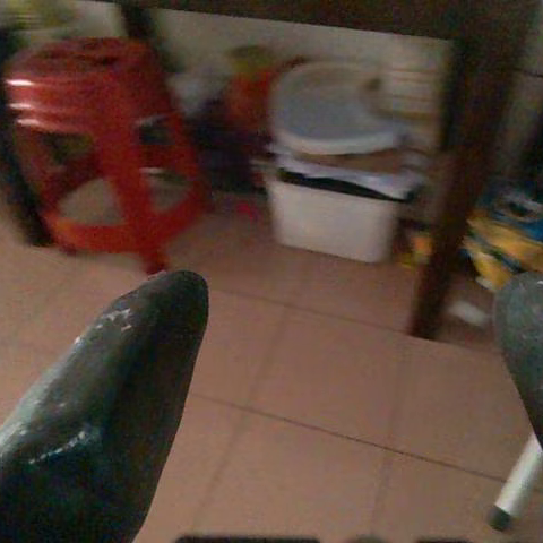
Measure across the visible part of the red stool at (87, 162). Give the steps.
Physical span ≈ 35.0 cm
Edges: (34, 183), (182, 126)
Apparent span = √((182 − 34)² + (183 − 126)²) = 159 px
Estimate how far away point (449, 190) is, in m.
0.779
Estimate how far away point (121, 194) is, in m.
0.980
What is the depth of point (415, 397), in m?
0.897
